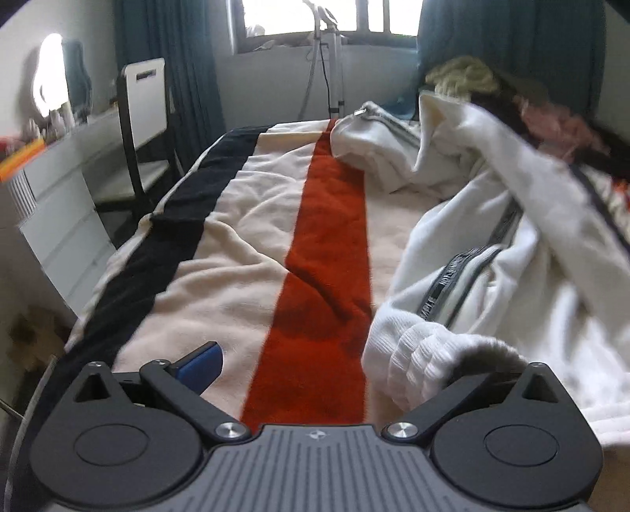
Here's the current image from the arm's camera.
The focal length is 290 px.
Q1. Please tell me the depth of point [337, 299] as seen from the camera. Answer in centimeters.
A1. 23.3 cm

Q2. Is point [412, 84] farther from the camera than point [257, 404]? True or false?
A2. true

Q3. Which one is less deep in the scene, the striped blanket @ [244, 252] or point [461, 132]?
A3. the striped blanket @ [244, 252]

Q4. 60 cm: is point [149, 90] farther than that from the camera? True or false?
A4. true

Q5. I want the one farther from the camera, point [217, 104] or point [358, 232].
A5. point [217, 104]

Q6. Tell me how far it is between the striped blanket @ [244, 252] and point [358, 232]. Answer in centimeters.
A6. 11.6 cm

